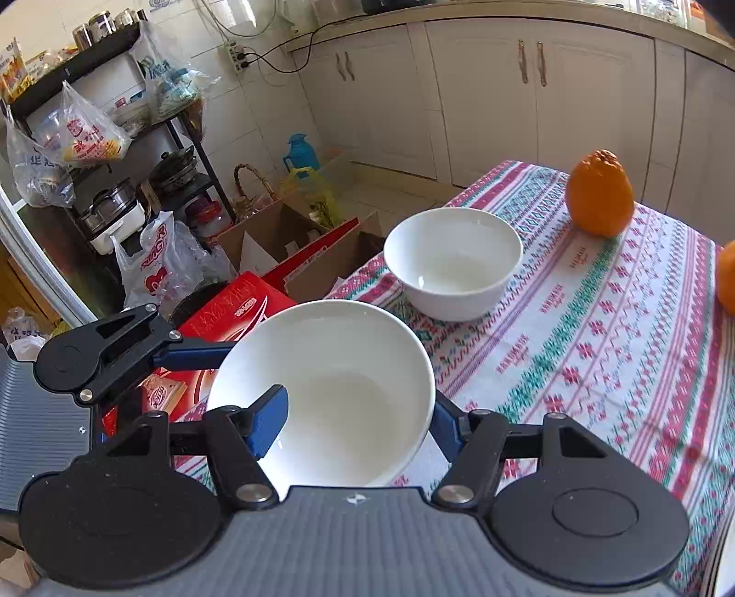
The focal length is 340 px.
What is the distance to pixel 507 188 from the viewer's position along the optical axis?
1.279 ft

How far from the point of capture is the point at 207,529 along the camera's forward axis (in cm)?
4.5

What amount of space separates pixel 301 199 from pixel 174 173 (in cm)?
54.7

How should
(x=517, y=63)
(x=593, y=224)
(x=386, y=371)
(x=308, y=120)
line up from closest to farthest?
(x=386, y=371) → (x=593, y=224) → (x=517, y=63) → (x=308, y=120)

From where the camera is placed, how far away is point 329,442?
0.156 meters

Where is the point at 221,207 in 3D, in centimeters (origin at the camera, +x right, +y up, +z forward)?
(-55.4, 44.8, 129.2)

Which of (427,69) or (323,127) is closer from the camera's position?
(427,69)

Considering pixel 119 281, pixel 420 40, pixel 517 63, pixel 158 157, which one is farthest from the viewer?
pixel 158 157

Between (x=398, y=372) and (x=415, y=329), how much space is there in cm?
13.3

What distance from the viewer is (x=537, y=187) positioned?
0.376 metres

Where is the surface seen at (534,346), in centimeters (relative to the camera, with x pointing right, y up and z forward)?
(14.0, -2.4, 24.1)

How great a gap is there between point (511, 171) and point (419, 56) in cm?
88.5

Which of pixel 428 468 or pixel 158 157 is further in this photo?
pixel 158 157

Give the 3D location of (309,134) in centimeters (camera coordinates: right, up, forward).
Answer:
(-24.6, 96.9, 164.5)

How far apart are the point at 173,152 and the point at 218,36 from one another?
619 mm

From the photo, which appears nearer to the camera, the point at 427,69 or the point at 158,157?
the point at 427,69

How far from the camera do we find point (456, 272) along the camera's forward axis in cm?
30.6

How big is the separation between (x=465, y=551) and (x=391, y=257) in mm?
246

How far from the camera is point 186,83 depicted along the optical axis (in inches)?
32.12

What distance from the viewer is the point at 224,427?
0.270 feet

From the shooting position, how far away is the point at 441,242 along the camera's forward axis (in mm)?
298

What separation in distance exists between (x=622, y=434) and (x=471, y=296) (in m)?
0.151

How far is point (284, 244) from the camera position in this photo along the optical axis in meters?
1.076
